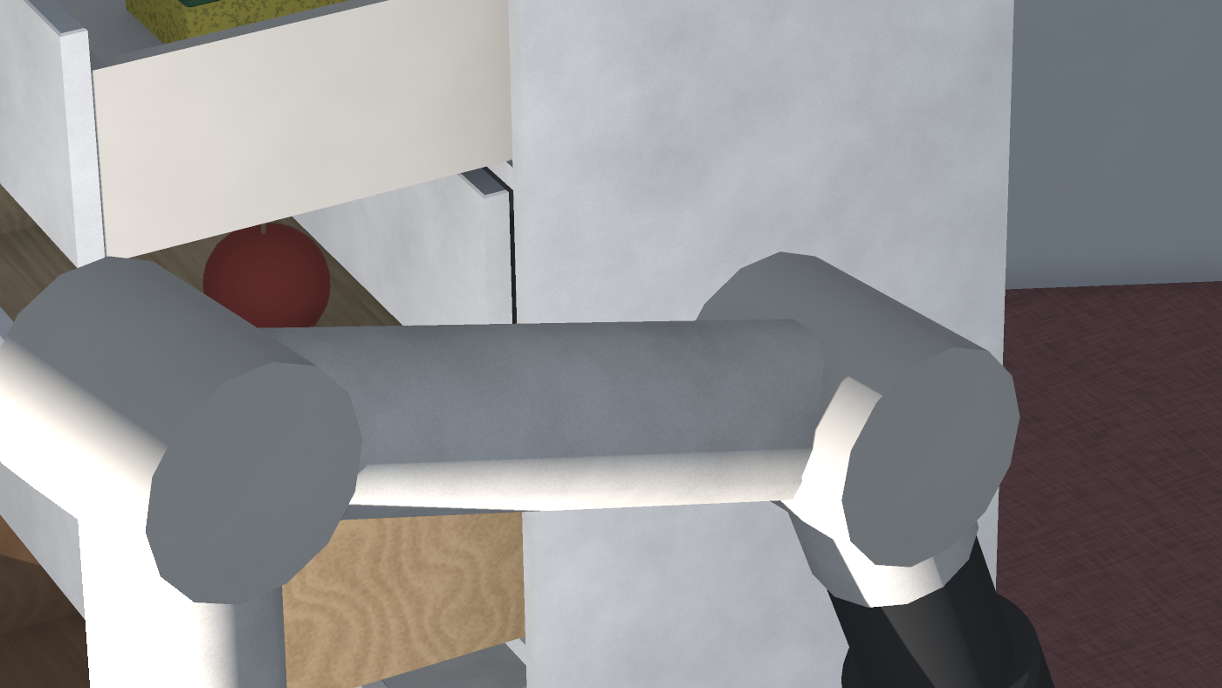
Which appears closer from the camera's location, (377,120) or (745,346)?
(745,346)

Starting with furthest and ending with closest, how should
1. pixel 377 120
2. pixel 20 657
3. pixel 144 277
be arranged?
pixel 20 657 → pixel 377 120 → pixel 144 277

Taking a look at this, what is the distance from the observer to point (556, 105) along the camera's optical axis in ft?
6.614

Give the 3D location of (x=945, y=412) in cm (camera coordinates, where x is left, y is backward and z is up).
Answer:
(-10.6, -151.5, -2.2)

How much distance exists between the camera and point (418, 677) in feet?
7.698

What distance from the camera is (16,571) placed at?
2594mm

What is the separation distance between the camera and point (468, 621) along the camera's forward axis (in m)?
2.141

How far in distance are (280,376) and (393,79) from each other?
64.0 centimetres

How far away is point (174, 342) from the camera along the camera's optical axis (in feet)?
4.496

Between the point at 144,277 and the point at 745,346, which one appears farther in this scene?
the point at 745,346

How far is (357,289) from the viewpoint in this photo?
96.00 inches

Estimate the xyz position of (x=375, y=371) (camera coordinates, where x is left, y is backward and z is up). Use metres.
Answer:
(0.070, -1.414, -0.008)

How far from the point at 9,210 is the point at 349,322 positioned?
0.209 meters

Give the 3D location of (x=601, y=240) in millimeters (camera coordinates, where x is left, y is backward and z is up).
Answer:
(4, -2059, 45)

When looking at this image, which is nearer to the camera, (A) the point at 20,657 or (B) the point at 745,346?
(B) the point at 745,346

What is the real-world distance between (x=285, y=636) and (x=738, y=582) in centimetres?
22.0

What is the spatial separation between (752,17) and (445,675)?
0.451 meters

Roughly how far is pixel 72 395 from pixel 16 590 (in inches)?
48.82

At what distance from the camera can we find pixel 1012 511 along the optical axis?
4004 mm

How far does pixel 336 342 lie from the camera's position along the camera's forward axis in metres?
1.416

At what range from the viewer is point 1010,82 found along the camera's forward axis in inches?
83.84

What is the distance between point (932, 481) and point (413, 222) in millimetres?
632

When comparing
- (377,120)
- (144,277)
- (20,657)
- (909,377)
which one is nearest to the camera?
(144,277)
